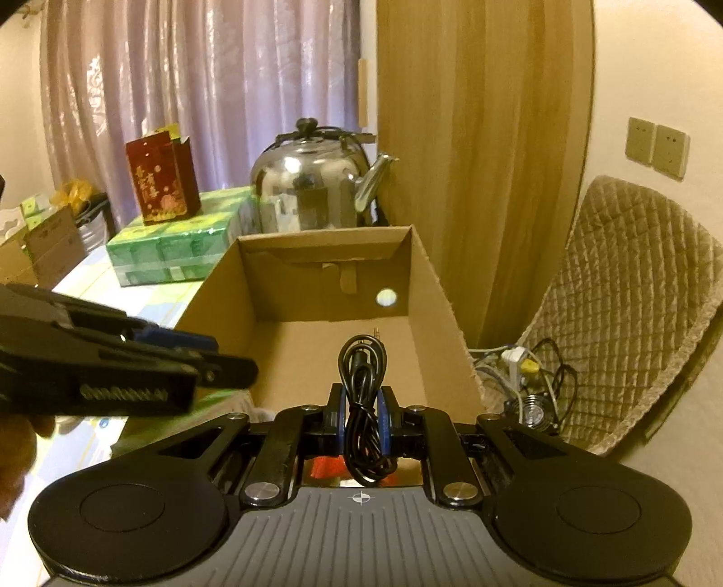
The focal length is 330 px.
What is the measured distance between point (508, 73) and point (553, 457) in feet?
2.406

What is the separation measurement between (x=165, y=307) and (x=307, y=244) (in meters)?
0.285

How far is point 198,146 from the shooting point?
129.2 cm

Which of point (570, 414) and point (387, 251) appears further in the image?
point (570, 414)

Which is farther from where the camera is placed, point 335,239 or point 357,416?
point 335,239

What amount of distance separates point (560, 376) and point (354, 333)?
52.4 centimetres

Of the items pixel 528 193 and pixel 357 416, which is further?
pixel 528 193

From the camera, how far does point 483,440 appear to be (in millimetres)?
81

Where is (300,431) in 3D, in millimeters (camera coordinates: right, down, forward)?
(-15, 30, 82)

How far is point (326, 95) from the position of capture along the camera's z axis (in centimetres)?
120.3

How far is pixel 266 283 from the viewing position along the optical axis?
0.412 meters

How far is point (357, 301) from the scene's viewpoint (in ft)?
1.417

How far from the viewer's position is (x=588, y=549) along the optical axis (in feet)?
0.114

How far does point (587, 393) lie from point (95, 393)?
72.8 cm

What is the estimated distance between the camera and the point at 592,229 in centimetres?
55.9

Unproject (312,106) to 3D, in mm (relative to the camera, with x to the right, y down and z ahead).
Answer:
(-197, -872, 1238)

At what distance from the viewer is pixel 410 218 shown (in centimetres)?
71.0

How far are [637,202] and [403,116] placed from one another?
47.5cm

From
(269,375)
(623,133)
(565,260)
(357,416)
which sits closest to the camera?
(357,416)

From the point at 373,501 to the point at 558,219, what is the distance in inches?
33.83

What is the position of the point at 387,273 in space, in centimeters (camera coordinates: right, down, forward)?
(3.3, -4.7, 40.9)

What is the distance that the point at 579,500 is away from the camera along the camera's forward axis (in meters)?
0.047

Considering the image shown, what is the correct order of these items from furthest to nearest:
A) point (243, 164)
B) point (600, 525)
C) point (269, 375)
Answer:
1. point (243, 164)
2. point (269, 375)
3. point (600, 525)
